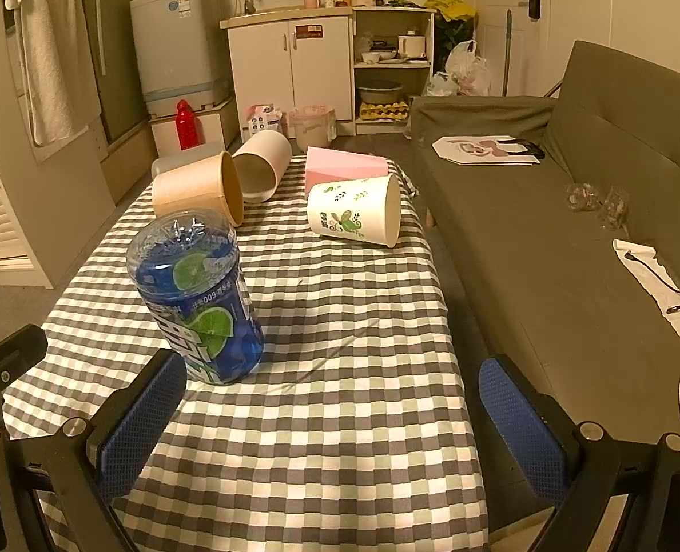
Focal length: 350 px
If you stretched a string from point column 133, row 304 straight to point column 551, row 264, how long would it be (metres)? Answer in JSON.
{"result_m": 0.705}
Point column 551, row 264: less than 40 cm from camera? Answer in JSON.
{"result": false}
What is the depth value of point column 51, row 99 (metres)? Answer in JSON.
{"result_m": 0.872}
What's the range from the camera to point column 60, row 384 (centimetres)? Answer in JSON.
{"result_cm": 22.2}
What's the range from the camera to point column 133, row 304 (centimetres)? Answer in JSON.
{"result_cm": 29.7}
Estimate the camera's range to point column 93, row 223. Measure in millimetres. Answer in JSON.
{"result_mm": 1332}
